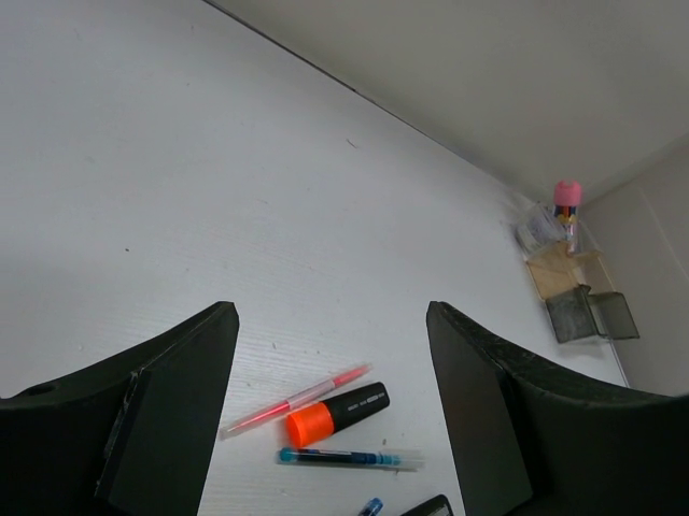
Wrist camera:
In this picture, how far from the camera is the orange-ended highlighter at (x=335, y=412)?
33.0 centimetres
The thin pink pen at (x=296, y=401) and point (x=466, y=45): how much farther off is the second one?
26.4 centimetres
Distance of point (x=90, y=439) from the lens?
6.3 centimetres
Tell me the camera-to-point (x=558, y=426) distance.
6.2 centimetres
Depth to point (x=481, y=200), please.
71.1 centimetres
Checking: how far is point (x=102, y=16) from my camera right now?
39.8 centimetres
